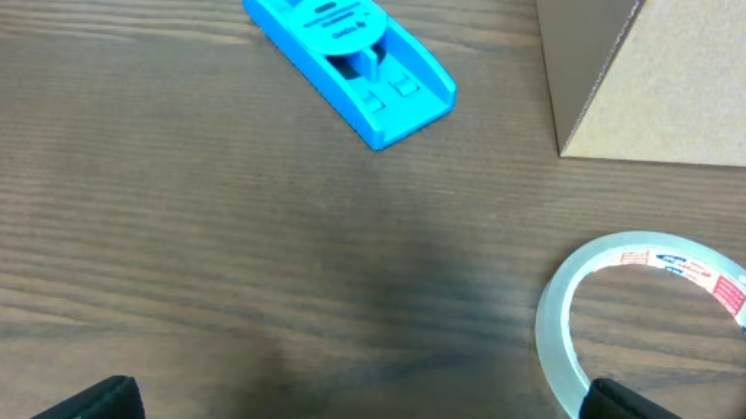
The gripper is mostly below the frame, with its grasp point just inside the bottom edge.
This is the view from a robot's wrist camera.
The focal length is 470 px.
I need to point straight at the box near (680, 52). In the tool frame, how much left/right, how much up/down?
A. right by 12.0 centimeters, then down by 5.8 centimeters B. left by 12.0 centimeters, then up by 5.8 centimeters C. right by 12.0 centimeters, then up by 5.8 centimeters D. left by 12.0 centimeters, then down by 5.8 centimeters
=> C
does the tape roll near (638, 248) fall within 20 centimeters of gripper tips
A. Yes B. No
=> A
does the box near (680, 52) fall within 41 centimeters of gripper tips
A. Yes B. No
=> A
